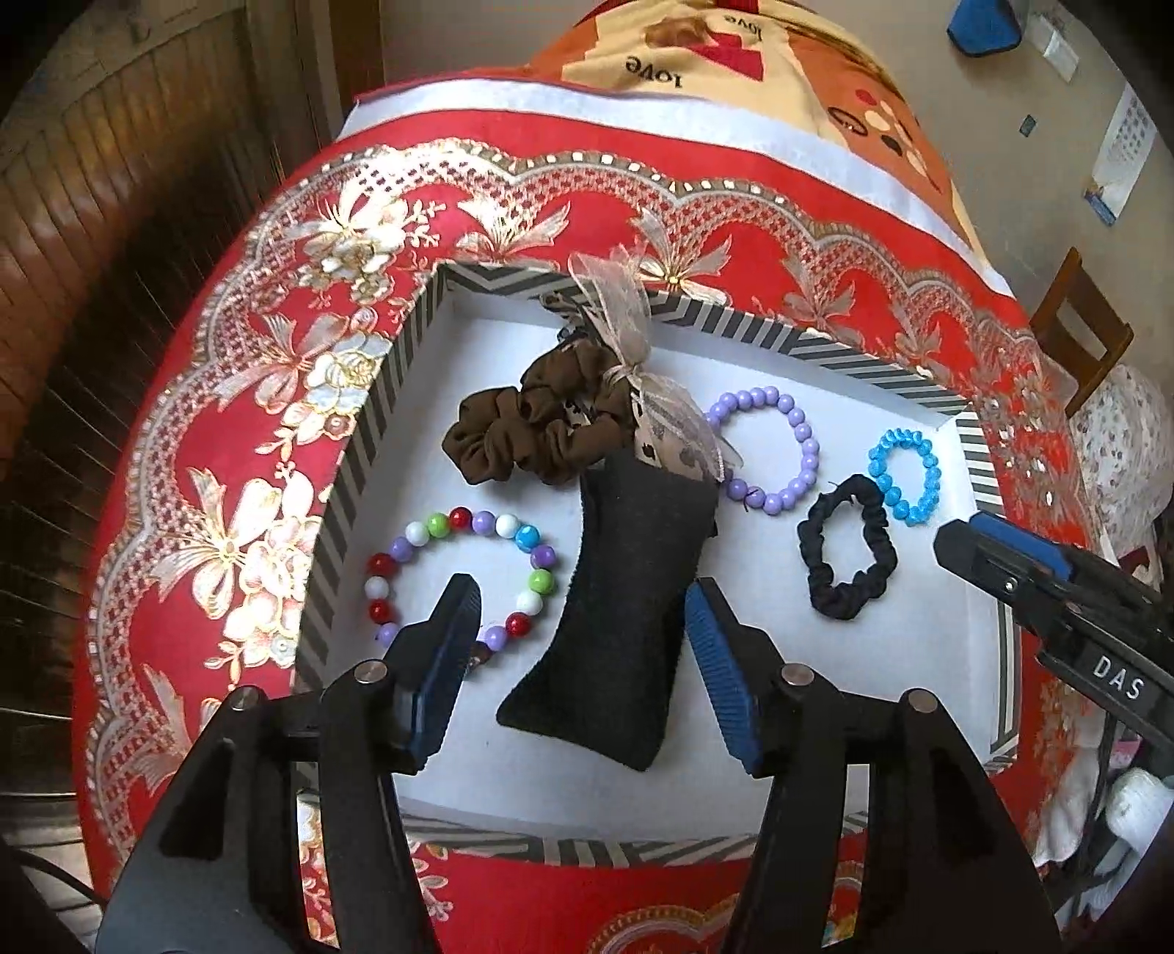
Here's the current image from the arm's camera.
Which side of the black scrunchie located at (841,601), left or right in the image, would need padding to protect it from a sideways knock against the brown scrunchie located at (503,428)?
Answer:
left
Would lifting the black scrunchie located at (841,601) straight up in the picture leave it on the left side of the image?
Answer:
no
